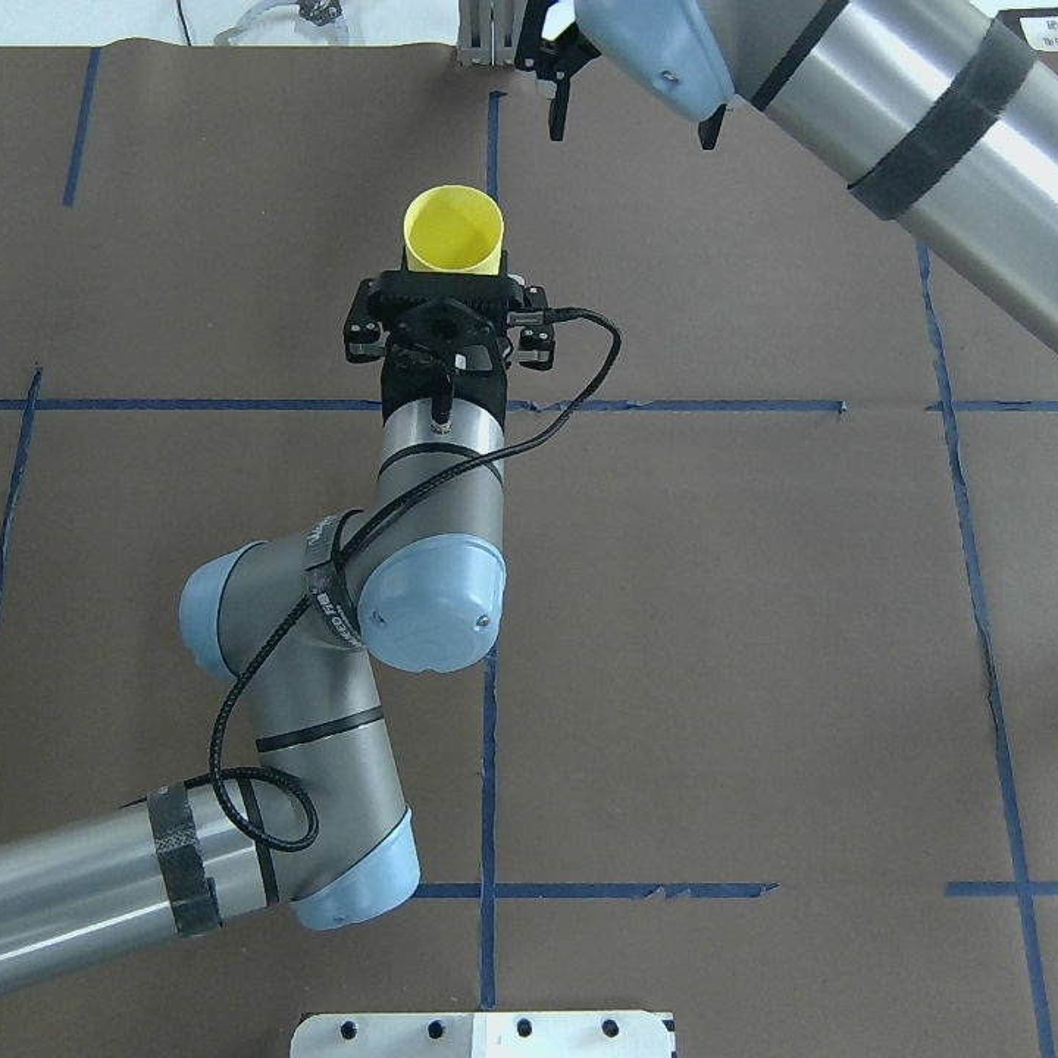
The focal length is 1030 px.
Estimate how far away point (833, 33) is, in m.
0.38
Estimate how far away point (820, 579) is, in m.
0.85
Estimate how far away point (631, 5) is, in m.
0.38
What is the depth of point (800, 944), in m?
0.74
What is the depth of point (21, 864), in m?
0.52
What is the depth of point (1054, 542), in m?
0.86
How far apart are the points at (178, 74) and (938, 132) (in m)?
0.87
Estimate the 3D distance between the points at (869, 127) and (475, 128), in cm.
68.4
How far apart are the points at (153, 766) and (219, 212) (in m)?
0.51
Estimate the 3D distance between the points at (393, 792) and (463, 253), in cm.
35.4
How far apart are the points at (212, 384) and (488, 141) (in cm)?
35.7
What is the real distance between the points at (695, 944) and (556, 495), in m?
0.36
